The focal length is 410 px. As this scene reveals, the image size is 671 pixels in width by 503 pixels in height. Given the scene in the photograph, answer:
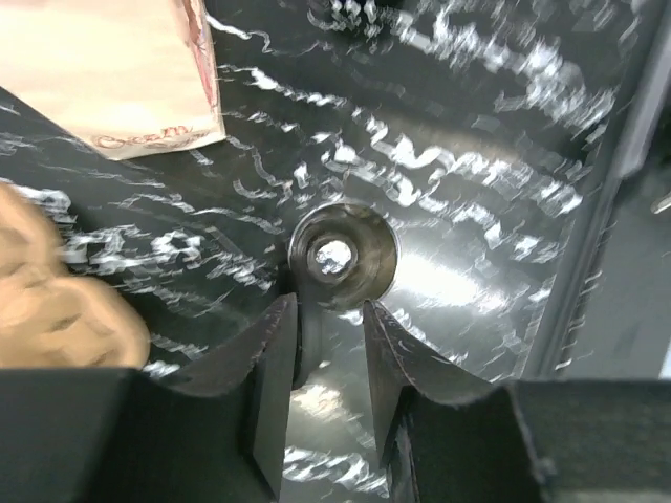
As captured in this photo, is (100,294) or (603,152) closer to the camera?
(100,294)

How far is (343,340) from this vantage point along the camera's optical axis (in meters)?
0.41

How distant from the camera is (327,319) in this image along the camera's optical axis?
0.41m

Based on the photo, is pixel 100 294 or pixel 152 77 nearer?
pixel 152 77

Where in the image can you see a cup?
(343, 257)

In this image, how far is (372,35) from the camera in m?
0.42

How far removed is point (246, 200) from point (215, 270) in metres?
0.08

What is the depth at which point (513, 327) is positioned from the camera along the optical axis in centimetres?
43.1

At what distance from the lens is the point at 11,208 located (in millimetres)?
322

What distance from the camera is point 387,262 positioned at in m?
0.42

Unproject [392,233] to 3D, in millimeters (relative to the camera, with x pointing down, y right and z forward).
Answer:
(-23, 57, 420)

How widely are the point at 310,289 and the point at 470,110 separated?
25.3 centimetres

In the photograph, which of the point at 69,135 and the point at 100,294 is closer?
the point at 100,294

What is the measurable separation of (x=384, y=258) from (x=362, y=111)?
0.15 meters

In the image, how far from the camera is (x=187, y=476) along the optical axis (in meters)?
0.05

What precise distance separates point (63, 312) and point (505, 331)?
0.42 m

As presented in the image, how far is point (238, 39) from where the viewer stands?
1.345 ft

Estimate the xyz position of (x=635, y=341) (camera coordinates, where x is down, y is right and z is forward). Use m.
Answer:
(0.093, 0.324, 0.439)
